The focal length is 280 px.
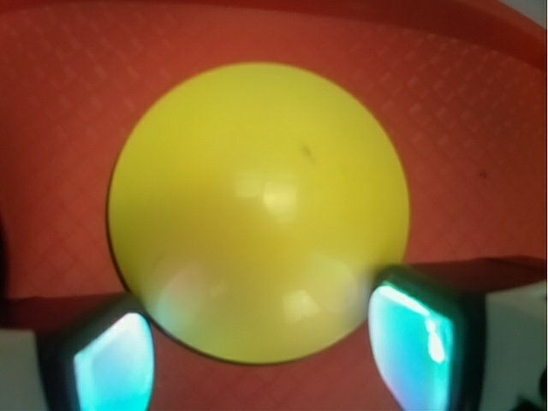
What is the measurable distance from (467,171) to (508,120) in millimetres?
33

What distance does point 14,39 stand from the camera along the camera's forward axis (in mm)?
89

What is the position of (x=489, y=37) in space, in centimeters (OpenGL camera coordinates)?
(9.8, 7.4, -10.8)

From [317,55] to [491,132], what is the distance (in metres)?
0.077

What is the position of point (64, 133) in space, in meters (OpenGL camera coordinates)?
(-0.064, 0.025, -0.089)

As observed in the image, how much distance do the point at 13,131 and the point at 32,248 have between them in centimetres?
4.0

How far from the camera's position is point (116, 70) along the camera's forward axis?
0.093m

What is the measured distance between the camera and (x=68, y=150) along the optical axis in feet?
0.290

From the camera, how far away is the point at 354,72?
0.333 ft

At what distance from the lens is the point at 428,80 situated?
0.105 m

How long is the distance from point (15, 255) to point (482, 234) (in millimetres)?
164

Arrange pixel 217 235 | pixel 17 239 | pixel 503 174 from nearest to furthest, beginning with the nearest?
pixel 217 235
pixel 17 239
pixel 503 174

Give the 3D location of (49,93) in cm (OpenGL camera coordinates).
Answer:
(-7.1, 3.9, -8.9)

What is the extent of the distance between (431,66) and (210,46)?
0.281ft

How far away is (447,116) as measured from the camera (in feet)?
0.342

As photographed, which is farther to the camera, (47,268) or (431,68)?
(431,68)

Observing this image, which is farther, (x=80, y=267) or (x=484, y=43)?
(x=484, y=43)

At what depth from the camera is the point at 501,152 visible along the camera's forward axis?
0.348ft

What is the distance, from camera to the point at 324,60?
10.0cm

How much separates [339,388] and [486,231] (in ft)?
0.262

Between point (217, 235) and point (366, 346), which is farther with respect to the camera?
point (366, 346)

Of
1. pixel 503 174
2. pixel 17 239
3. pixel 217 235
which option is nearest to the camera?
pixel 217 235

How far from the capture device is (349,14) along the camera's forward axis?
102 millimetres
